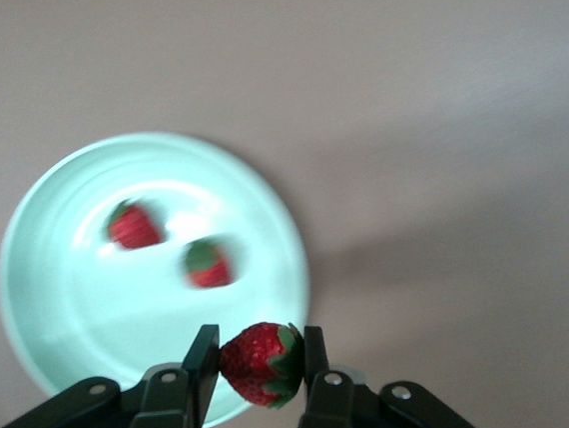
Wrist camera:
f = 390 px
In this photo, does the spot at (145, 143) lie less than 60 cm from the point the shot was taken from?
[A] Yes [B] No
A

the depth at the spot at (206, 179)?
[A] 25.5 cm [B] 39.5 cm
A

How far does the spot at (207, 284) lie from the point of view of this shot?
[A] 77.3 cm [B] 24.2 cm [C] 43.3 cm
B

